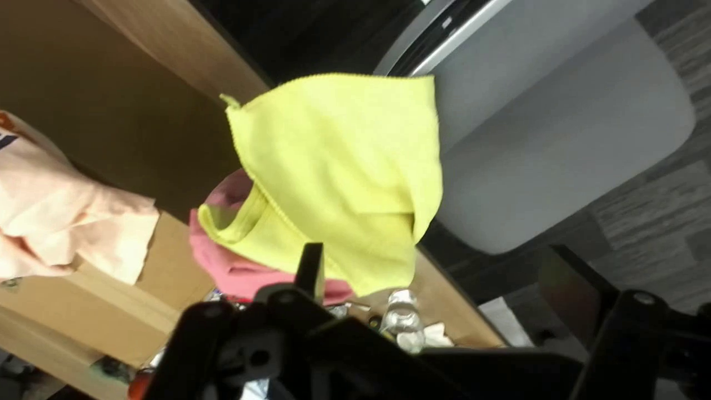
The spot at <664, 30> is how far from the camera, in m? Depth: 1.181 m.
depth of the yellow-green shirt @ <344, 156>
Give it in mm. Estimated at 296 mm.
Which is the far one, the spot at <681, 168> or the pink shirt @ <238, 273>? That would be the spot at <681, 168>.
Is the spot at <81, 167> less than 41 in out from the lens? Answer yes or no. yes
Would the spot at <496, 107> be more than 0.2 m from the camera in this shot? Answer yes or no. yes
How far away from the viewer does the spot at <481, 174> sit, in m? 0.879 m from the camera.
